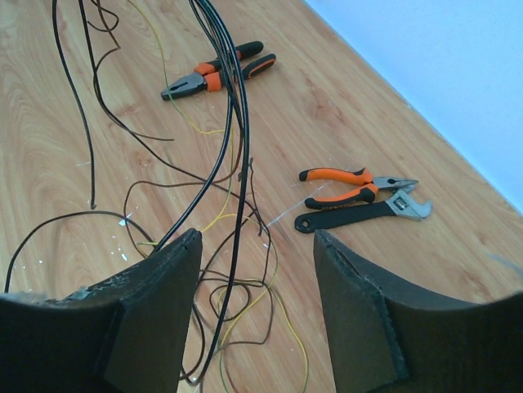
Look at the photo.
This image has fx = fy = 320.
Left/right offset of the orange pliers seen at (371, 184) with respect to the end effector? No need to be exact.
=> right: 15 cm
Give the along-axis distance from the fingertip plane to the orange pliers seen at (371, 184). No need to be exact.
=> 19 cm
